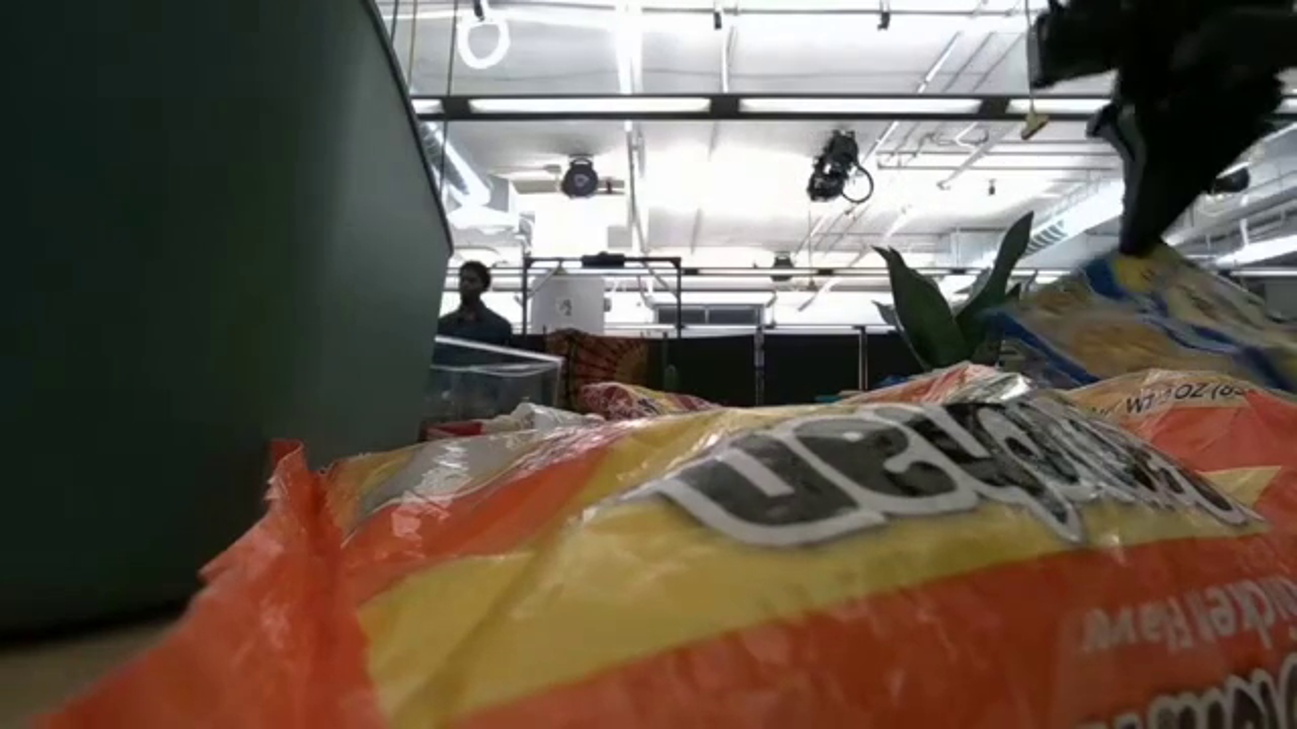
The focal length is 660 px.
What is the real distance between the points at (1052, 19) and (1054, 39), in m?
0.010
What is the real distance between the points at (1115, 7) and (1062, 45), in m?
0.028
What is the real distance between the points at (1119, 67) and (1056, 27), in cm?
6.3
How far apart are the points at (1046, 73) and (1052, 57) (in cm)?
0.8
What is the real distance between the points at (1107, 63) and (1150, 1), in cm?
3.5
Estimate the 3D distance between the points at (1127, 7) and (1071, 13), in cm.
2.5
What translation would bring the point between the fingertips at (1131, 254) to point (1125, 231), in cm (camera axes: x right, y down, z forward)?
-0.5, -1.2, -0.2
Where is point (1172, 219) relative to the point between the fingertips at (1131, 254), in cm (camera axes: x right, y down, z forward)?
0.9, -1.6, -1.7
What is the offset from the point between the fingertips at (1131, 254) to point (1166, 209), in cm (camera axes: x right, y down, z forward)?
0.5, -2.1, -1.8
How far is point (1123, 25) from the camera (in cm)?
32.3
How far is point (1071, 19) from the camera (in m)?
0.331
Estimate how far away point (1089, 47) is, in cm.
34.5
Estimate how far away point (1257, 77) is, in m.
0.269
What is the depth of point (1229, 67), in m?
0.272
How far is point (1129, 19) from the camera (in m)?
0.322
